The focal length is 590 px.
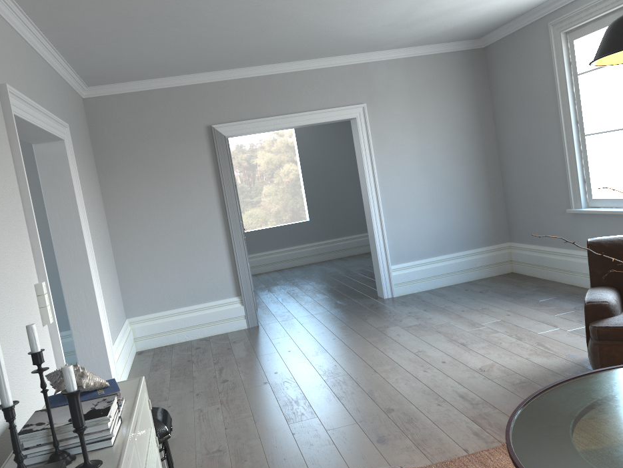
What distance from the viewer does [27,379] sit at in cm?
264

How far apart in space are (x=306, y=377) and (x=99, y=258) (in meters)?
2.14

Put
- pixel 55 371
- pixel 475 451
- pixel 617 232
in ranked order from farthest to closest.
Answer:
pixel 617 232
pixel 475 451
pixel 55 371

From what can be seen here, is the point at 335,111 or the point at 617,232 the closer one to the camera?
the point at 617,232

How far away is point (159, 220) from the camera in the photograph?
20.4 feet

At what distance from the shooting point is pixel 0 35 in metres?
3.27

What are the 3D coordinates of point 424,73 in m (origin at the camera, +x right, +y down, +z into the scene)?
(1.28, -1.83, 6.72)

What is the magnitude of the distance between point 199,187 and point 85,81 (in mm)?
1502

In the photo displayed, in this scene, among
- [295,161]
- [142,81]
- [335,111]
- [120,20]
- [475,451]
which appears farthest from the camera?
[295,161]

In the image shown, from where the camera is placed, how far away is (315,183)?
10642 millimetres

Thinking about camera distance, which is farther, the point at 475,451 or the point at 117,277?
the point at 117,277

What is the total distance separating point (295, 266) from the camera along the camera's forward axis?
34.7 feet

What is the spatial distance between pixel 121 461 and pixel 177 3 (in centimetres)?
309

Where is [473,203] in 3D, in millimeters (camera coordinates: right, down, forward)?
(1905, -352, 6929)

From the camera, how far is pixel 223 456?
3.35 meters

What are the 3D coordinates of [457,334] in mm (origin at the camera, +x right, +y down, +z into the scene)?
(1223, 836, 4930)

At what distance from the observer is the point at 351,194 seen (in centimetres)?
1079

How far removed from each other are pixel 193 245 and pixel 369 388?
2.96 metres

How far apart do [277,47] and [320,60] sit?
0.94 metres

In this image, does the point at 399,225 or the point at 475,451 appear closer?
the point at 475,451

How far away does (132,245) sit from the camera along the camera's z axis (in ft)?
20.2

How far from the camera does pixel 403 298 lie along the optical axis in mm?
6624

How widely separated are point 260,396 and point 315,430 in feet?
2.72
